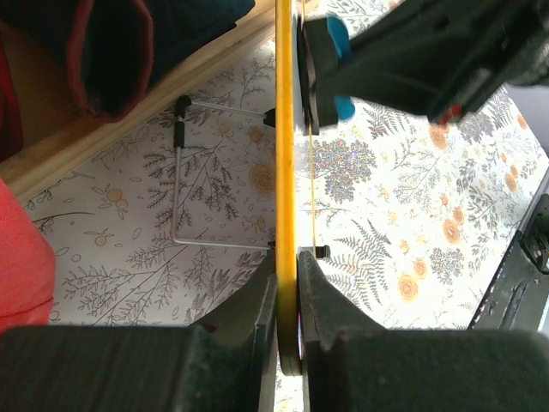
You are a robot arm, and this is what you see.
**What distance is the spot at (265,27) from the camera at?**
The depth is 17.0 inches.

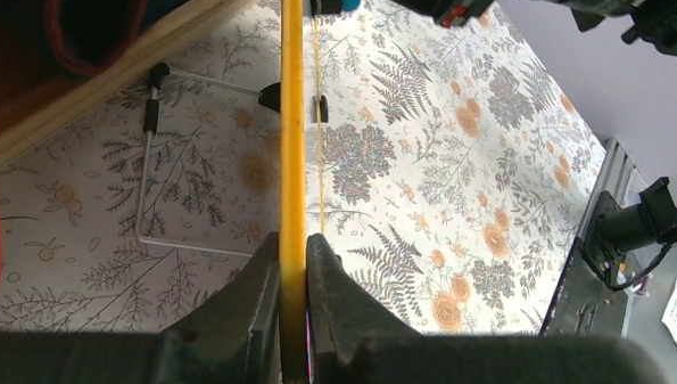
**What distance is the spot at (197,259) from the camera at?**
The depth is 13.9 inches.

